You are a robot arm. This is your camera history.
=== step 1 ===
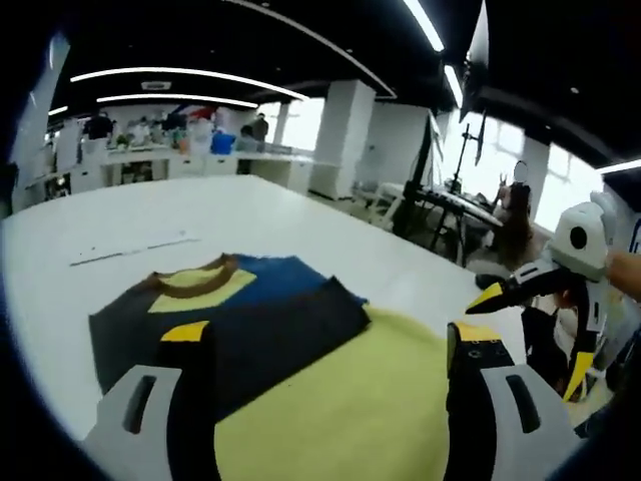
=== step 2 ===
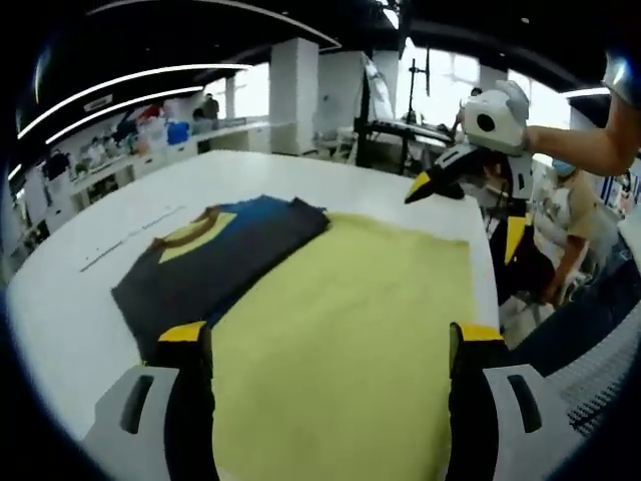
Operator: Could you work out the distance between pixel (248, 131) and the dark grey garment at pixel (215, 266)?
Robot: 2.82 m
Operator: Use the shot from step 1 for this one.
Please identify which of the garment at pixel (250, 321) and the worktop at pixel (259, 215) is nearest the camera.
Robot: The garment
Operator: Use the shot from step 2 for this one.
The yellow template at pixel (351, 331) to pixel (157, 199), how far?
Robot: 0.55 m
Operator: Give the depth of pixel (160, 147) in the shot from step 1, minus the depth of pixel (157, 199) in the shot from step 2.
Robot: 2.82 m
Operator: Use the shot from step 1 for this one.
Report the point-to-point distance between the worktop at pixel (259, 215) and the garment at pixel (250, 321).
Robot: 0.35 m
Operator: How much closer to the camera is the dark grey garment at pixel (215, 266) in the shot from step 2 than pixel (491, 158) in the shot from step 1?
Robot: 2.82 m
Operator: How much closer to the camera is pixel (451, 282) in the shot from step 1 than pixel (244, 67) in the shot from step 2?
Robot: 3.50 m
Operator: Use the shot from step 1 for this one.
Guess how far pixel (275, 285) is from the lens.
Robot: 0.27 m
